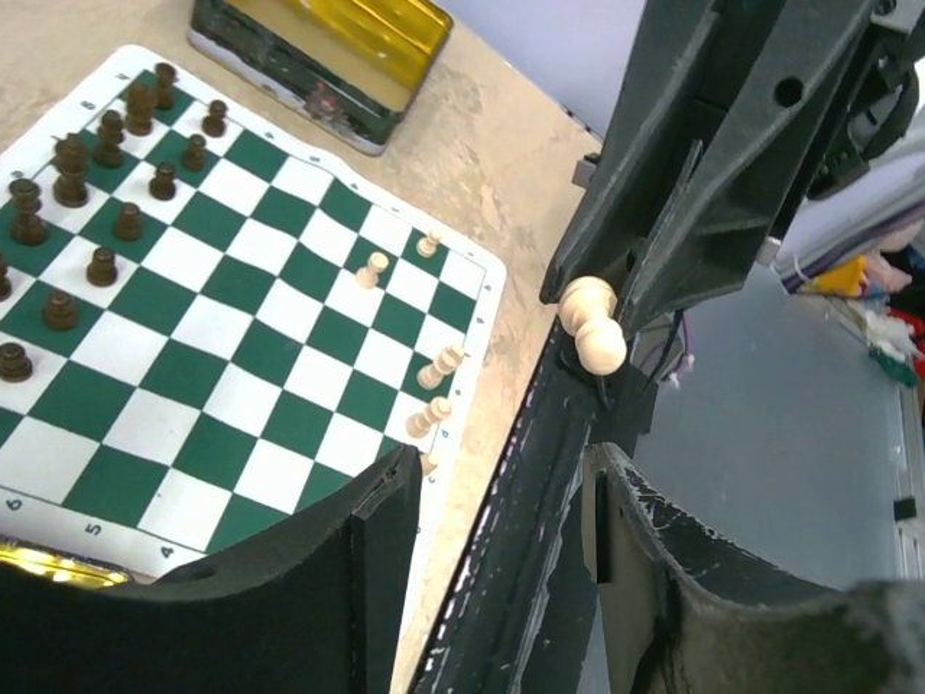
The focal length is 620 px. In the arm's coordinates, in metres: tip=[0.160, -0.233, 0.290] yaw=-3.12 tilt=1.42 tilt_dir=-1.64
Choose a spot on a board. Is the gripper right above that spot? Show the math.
Board: at (224, 391)
Where the gripper would land: (268, 620)
Gap right in the image ≈ -0.056 m
Gap up in the image ≈ 0.127 m
Image right, in the arm's axes = (cos(yaw), sin(yaw)) = (cos(-3.12), sin(-3.12)) = (-1.000, -0.022)
Image up, in the arm's axes = (-sin(yaw), cos(yaw)) = (0.022, -1.000)
Move = gap right × image right + gap up × image up = -0.056 × (-1.000, -0.022) + 0.127 × (0.022, -1.000) = (0.059, -0.126) m
New position = tip + move = (0.160, -0.233) + (0.059, -0.126) = (0.219, -0.359) m
Distance to move = √(0.059² + (-0.126)²) = 0.139 m
Lined up (within 0.02 m)? 0.139 ≥ 0.02, so no
